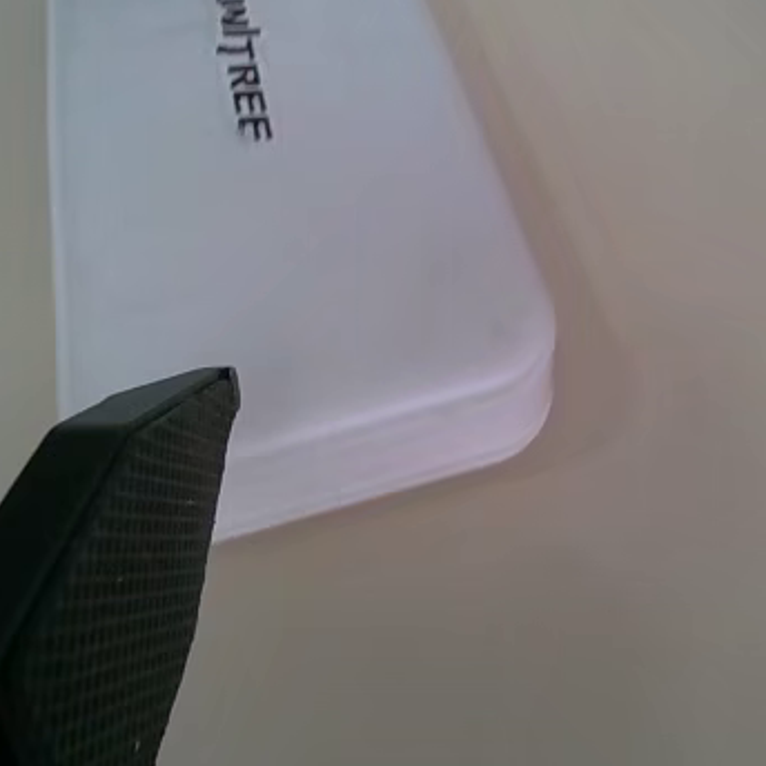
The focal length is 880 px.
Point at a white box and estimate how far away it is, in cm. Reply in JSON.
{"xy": [283, 208], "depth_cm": 14.8}
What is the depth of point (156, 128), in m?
0.16
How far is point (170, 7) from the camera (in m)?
0.18
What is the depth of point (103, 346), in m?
0.13
